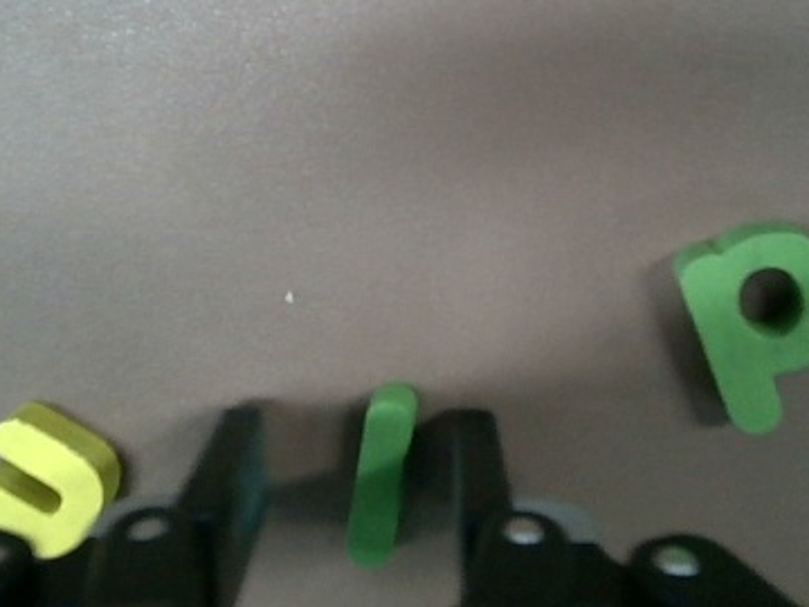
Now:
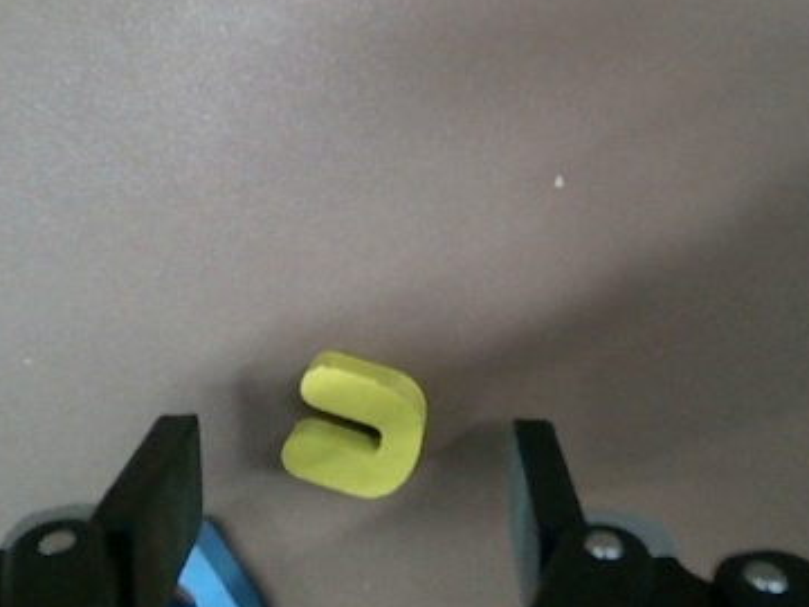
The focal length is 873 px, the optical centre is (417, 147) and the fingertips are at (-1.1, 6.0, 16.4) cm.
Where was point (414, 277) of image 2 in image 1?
[138, 354]
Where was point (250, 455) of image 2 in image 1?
out of view
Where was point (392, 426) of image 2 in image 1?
[74, 493]
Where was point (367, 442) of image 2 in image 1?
[47, 502]
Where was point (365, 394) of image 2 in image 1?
[54, 457]
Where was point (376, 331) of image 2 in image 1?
[86, 395]
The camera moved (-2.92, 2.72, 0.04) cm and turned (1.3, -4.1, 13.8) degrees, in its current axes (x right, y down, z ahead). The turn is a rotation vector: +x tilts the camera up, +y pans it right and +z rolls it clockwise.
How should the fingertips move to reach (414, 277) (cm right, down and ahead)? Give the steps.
In image 1: (138, 354)
Lens distortion: small
With the camera's turn undone = (138, 354) rotated by (-1.3, 4.1, -13.8) degrees = (262, 424)
Parallax in x = 262 − 414 = -152 px
Pixels from centre = 262 − 417 = -155 px
Depth = (focal length × move right − pixels from centre × move ahead) ÷ parallax = (873 × (-2.92) − (-155) × 0.04) ÷ (-152) = (-2549.16 − (-6.2)) ÷ (-152) = -2542.96 ÷ (-152) = 16.7 cm
Right of the camera = (x − centre x) × depth ÷ focal length = (414 − 417) × 16.7 ÷ 873 = -0.1 cm
Down from the camera = (y − centre y) × depth ÷ focal length = (277 − 147) × 16.7 ÷ 873 = 2.5 cm
Offset = (right, down, depth) − fingertips = (-0.1, 2.5, 16.7) − (-1.1, 6.0, 16.4) = (1.0, -3.5, 0.3) cm
If I closed now, would that point be between the fingertips? no
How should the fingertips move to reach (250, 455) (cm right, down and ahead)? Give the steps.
In image 1: out of view, so can't triangulate
Depth by eye ≈ 16.9 cm
Right of the camera = (x − centre x) × depth ÷ focal length = (250 − 417) × 16.9 ÷ 873 = -3.2 cm
Down from the camera = (y − centre y) × depth ÷ focal length = (455 − 147) × 16.9 ÷ 873 = 6.0 cm
Offset = (right, down, depth) − fingertips = (-3.2, 6.0, 16.9) − (-1.1, 6.0, 16.4) = (-2.1, 0.0, 0.5) cm
If I closed now, would that point be between the fingertips? maybe
